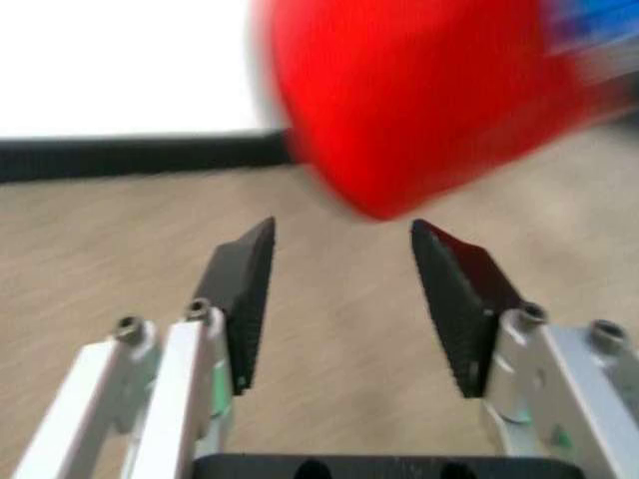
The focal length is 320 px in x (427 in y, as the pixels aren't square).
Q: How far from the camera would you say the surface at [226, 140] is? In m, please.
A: Around 0.472 m.
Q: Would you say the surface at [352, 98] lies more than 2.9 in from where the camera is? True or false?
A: True.
